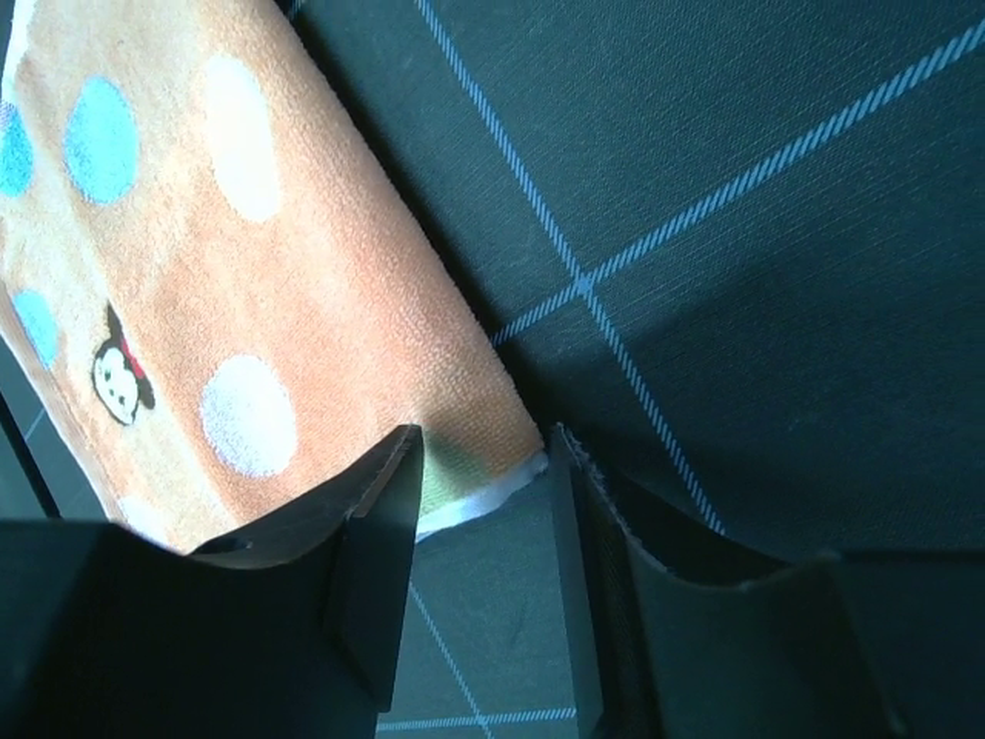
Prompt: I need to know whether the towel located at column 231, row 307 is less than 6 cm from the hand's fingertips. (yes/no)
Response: no

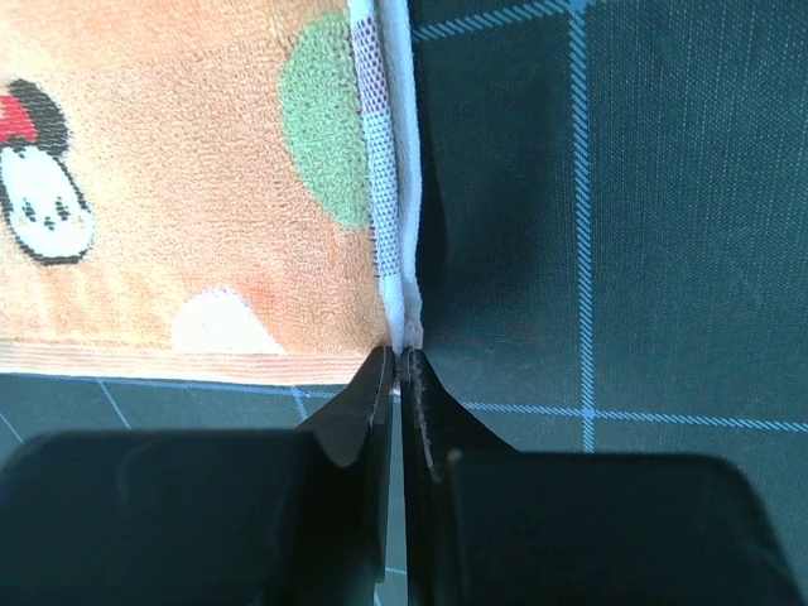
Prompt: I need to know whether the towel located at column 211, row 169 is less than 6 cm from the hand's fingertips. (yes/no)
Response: no

